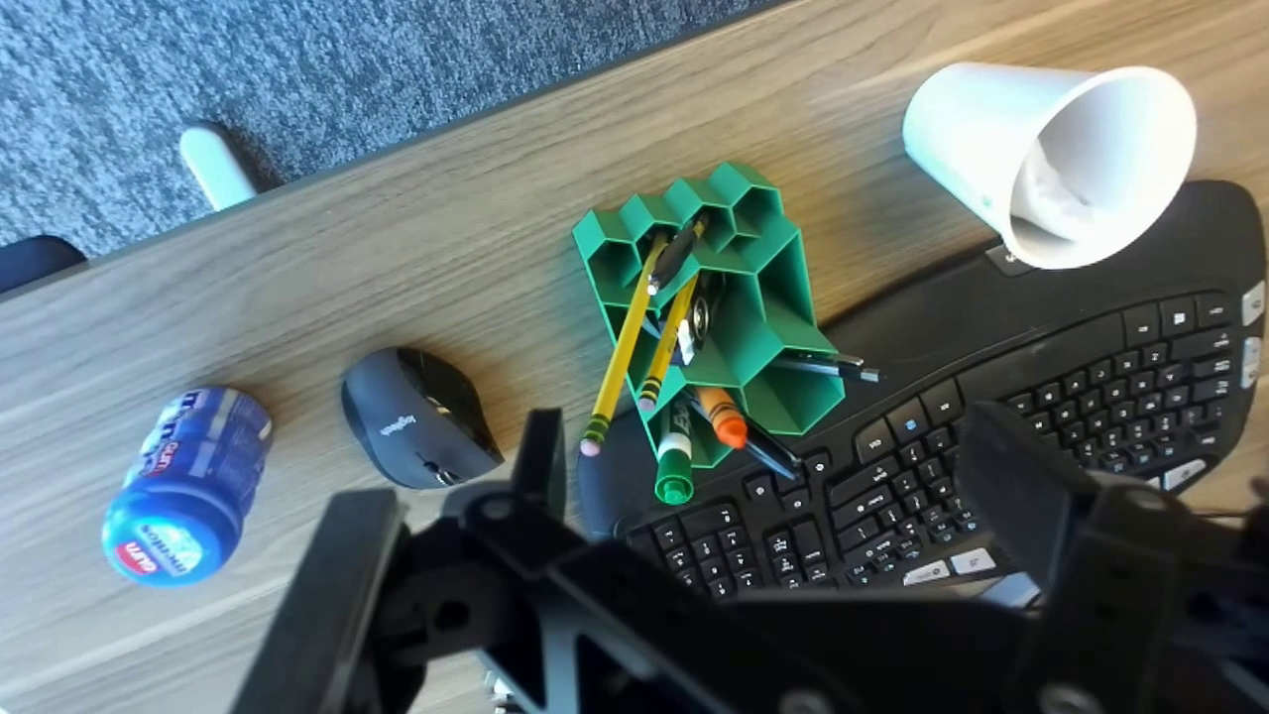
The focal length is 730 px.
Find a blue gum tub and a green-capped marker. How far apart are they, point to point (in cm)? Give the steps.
Blue gum tub: at (187, 476), depth: about 33.4 cm
Green-capped marker: at (675, 466), depth: about 35.1 cm
Offset in the image plane: about 22.5 cm
Depth offset = 35.1 - 33.4 = 1.7 cm
Straight-line distance = sqrt(offset in the image plane^2 + depth offset^2) = sqrt(22.5^2 + 1.7^2) = 22.6 cm
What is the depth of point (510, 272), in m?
0.401
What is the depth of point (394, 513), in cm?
11.2
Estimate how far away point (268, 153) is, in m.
1.045
